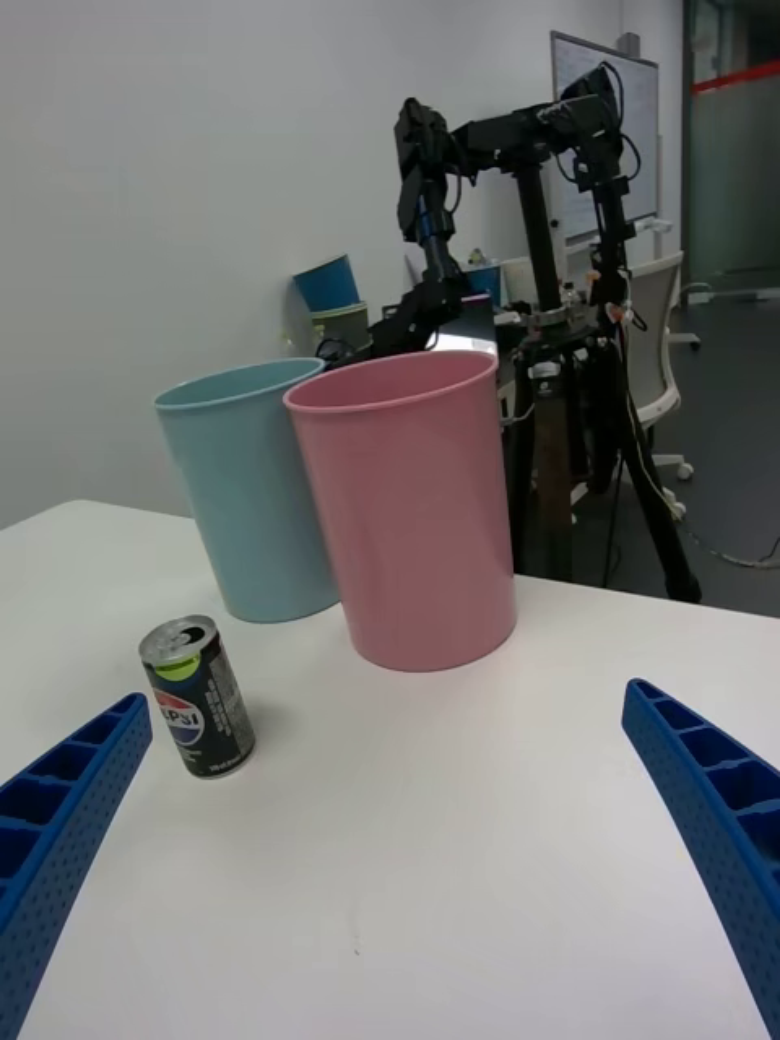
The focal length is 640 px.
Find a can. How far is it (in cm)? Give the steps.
Position in the image: (200, 701)
Edges: (171, 622), (226, 775)
Apparent size = sqrt((226 - 171)^2 + (775 - 622)^2) = 163 px
True size ≈ 11.3 cm
Distance = focal length * true size / apparent size = 640 * 11.3 / 163 = 44.4 cm
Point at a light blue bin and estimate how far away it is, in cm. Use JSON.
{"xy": [242, 488], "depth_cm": 55.6}
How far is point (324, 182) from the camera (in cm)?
217.8
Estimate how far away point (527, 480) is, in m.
1.126
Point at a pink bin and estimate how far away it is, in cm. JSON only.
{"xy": [413, 520], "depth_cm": 45.1}
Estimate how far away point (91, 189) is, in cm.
155.2
